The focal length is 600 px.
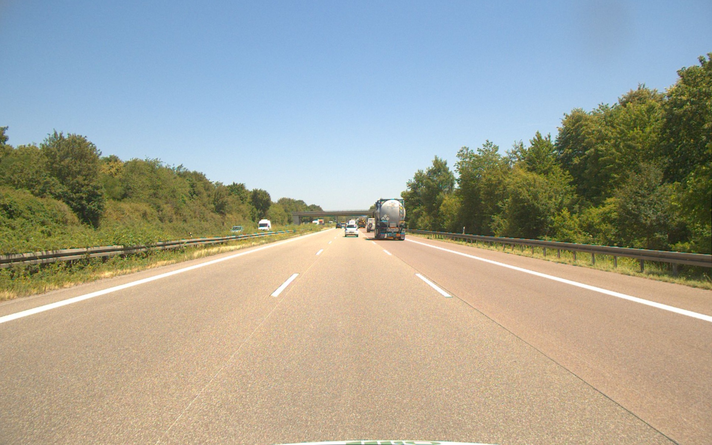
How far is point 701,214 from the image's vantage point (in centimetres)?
1897

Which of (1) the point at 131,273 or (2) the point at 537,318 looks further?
(1) the point at 131,273

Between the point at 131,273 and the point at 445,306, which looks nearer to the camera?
the point at 445,306

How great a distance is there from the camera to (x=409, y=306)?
11.2 m

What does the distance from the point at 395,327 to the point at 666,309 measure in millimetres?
5416

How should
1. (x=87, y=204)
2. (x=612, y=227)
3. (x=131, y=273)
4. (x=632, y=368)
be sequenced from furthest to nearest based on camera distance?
(x=87, y=204) > (x=612, y=227) > (x=131, y=273) > (x=632, y=368)

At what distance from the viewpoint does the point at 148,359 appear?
6719 mm

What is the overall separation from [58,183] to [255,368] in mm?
70204

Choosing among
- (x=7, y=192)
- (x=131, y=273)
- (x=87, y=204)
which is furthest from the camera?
(x=87, y=204)

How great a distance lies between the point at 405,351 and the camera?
7.22m

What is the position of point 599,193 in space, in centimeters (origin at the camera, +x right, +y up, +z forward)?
(1791, 184, 4515)

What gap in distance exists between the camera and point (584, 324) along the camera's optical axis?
9.20m

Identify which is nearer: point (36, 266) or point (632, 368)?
point (632, 368)

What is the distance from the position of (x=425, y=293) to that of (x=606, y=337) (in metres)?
5.40

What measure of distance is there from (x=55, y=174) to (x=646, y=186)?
67.7 meters

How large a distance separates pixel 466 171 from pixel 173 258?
42.9m

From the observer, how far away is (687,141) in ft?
121

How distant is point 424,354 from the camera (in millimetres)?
7122

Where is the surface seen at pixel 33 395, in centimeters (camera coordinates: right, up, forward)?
(-287, -148, 525)

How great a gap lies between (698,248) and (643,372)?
14.2 m

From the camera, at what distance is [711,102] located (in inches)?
903

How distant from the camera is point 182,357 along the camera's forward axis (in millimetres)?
6746

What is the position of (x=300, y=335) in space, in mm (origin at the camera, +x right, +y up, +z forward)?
(-832, -1517, 8144)
